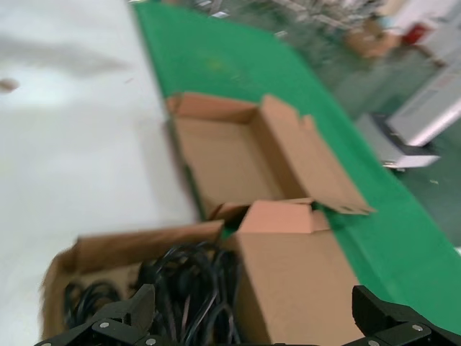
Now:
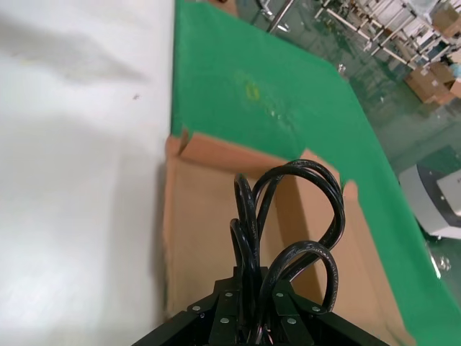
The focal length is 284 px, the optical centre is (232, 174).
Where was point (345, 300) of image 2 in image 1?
[319, 187]
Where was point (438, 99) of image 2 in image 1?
[375, 52]
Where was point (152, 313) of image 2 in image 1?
[190, 212]
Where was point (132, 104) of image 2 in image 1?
[128, 86]
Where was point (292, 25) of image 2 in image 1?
[231, 9]
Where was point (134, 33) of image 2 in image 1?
[109, 34]
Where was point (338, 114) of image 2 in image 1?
[286, 70]
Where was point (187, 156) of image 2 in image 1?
[182, 112]
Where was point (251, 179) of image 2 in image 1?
[232, 123]
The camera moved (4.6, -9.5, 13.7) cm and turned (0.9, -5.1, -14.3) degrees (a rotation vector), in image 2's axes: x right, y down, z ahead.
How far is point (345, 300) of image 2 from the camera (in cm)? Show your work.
In image 1: (319, 187)
Lens distortion: small
With the camera's turn undone = (319, 187) rotated by (-0.9, 5.1, 14.3) degrees = (341, 217)
Disparity in y = 217 - 300 = -83 px
Pixels from centre = 217 - 174 = 43 px
Depth = (focal length * move down - pixels from centre * move ahead) / disparity = (284 * (-9.5) - 43 * 13.7) / (-83) = (-2698 - 589.1) / (-83) = -3287.1 / (-83) = 39.6 cm
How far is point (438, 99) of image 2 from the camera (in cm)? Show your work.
In image 1: (375, 52)
Lens distortion: small
With the camera's turn undone = (375, 52) rotated by (-0.9, 5.1, 14.3) degrees = (434, 95)
Disparity in x = 434 - 438 = -4 px, too small to triangulate
Depth by eye ≈ 423.9 cm
